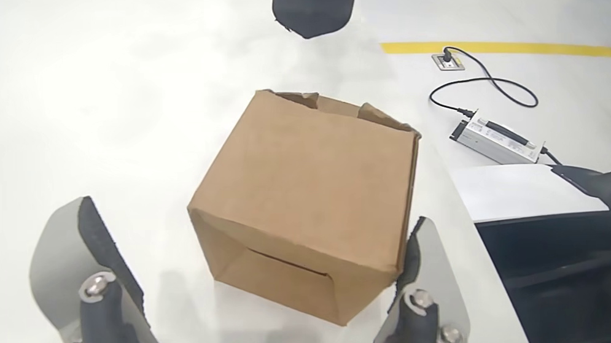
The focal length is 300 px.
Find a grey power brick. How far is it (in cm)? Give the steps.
Position in the image: (493, 139)
Edge pixels: (488, 157), (504, 126)
Apparent size = sqrt((504 - 488)**2 + (157 - 126)**2) = 35 px
Real size ~ 12.3 cm
Distance = focal length * real size / apparent size = 300 * 12.3 / 35 = 105.4 cm
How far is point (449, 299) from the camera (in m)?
0.09
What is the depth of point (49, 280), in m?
0.08
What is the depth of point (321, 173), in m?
0.12
